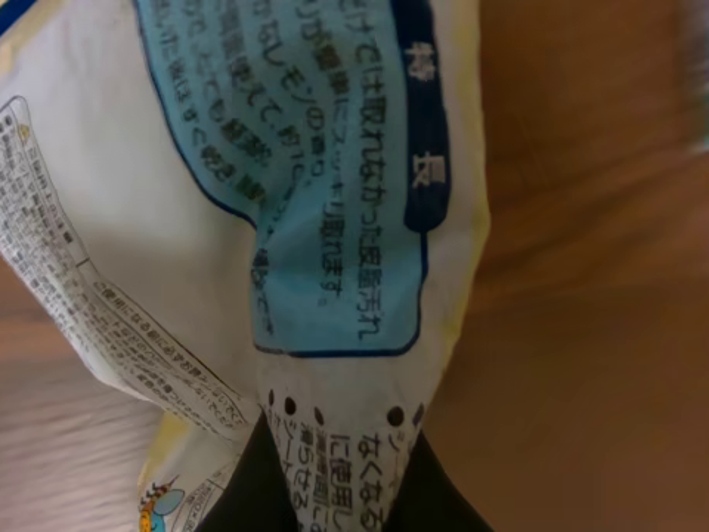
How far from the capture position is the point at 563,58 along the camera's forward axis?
8.55 inches

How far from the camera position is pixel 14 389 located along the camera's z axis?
0.506 feet

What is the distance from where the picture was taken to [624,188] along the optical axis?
9.11 inches

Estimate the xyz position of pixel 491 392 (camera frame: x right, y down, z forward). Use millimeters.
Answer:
(59, 55, 214)

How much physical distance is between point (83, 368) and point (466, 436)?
156 mm

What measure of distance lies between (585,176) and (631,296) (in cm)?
6.2

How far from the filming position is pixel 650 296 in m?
0.24

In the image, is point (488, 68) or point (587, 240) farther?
point (587, 240)

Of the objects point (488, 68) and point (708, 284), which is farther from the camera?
point (708, 284)

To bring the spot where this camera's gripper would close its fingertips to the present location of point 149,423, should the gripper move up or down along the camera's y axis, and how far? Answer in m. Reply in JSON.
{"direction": "down", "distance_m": 0.023}

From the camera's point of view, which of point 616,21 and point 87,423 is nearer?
point 87,423

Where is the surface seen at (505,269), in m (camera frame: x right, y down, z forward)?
(0.065, 0.002, 0.213)

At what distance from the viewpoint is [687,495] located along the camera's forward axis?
0.832 ft

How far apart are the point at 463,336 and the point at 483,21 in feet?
0.44

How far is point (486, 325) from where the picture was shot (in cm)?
21.1

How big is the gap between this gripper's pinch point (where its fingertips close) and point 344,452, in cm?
2.7

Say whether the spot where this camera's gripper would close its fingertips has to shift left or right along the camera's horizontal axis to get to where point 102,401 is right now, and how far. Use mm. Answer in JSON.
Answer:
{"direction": "left", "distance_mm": 82}

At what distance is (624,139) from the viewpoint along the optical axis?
230mm

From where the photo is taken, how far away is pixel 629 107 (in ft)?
0.76

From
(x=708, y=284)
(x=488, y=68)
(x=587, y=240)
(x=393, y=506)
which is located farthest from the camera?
(x=708, y=284)

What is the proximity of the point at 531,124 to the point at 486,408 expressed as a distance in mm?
125

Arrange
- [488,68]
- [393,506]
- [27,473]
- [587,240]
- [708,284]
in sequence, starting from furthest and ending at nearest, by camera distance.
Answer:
[708,284]
[587,240]
[488,68]
[27,473]
[393,506]

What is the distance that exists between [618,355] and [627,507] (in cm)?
7.6

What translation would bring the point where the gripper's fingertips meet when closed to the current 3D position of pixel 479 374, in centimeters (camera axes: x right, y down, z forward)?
(6.0, 1.2, 11.7)

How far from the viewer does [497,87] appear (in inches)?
8.17

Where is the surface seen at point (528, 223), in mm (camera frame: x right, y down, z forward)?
(76, -19, 215)

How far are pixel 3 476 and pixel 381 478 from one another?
6.18 inches
